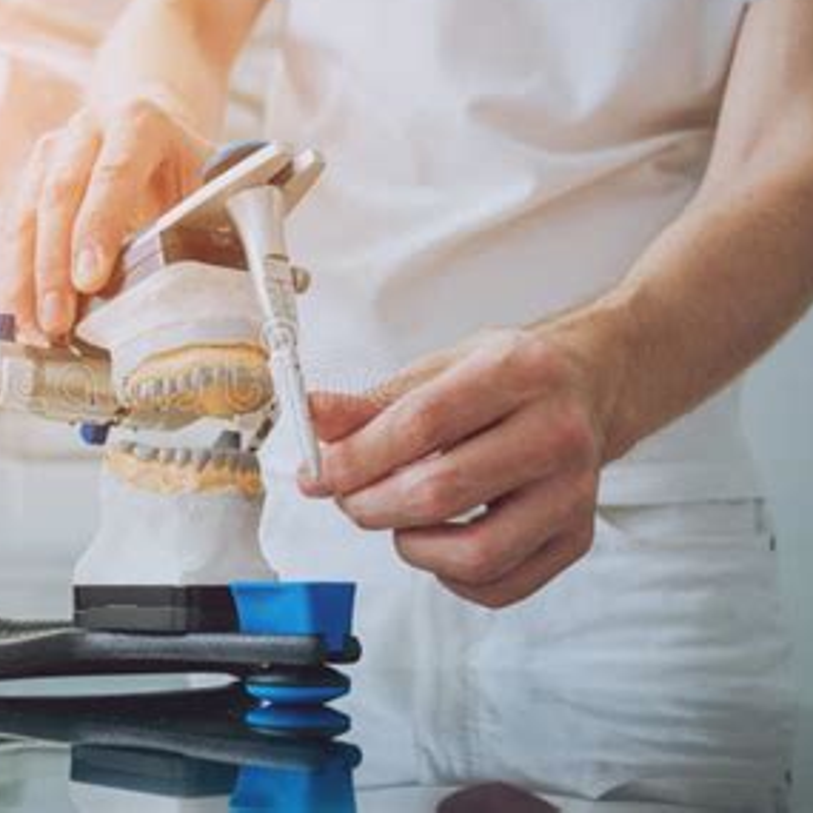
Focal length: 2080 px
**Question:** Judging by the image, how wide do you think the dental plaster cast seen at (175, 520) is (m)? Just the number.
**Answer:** 0.065

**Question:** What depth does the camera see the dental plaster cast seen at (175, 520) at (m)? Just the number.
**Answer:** 0.795

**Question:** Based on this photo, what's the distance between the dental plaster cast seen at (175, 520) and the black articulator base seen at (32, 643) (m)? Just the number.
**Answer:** 0.078

